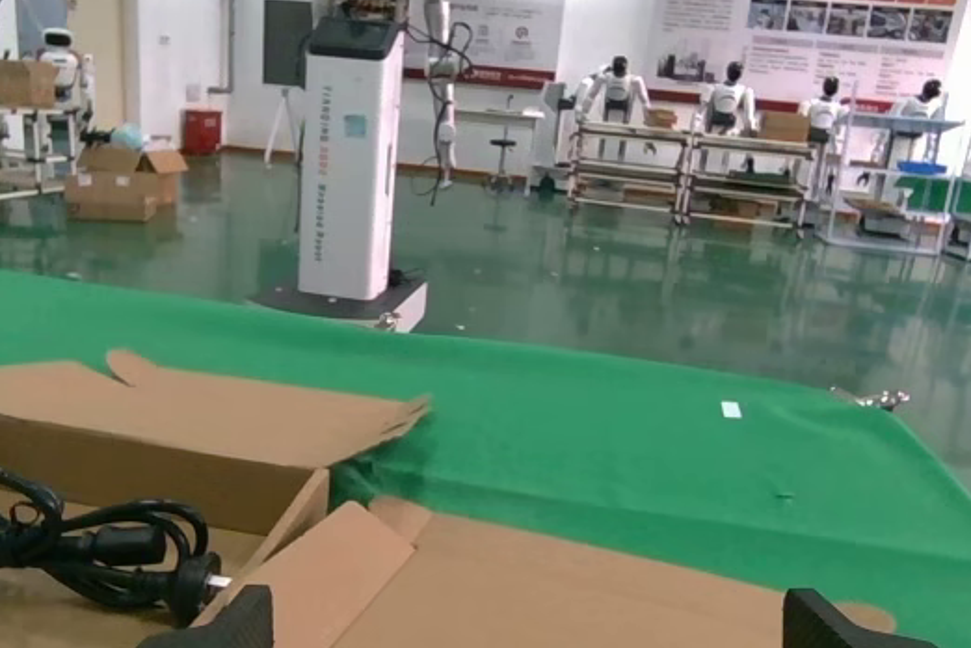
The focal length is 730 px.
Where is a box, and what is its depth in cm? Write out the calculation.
Location: (12, 82)
Edge pixels: (16, 60), (16, 107)
Size in the image = 107 - 60 = 47 px
Physical size ≈ 28.5 cm
Depth = focal length * physical size / size in the image = 730 * 28.5 / 47 = 442.7 cm
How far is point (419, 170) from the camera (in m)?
6.541
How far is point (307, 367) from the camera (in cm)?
72.5
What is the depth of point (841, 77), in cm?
621.6
